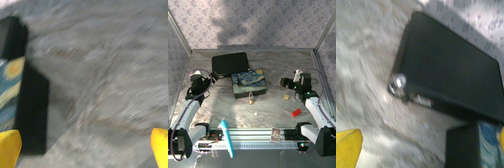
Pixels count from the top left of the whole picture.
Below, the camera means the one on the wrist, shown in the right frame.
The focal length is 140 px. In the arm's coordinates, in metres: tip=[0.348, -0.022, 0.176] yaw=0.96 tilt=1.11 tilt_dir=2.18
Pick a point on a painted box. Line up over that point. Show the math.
Painted box: at (489, 143)
Spot straight below the gripper: (369, 151)
Error right in the image ≈ 0.166 m
Error up in the image ≈ 0.014 m
Image right, in the arm's axes = (cos(yaw), sin(yaw)) = (cos(0.96), sin(0.96)) = (0.574, 0.819)
Image up, in the arm's axes = (-sin(yaw), cos(yaw)) = (-0.819, 0.574)
Move = error right * image right + error up * image up = 0.166 * (0.574, 0.819) + 0.014 * (-0.819, 0.574) = (0.084, 0.144) m
Goal = tip + move = (0.348, -0.022) + (0.084, 0.144) = (0.432, 0.122) m
Length of the move = sqrt(0.084^2 + 0.144^2) = 0.167 m
Lined up before moving (within 0.02 m)? 0.167 >= 0.02, so no
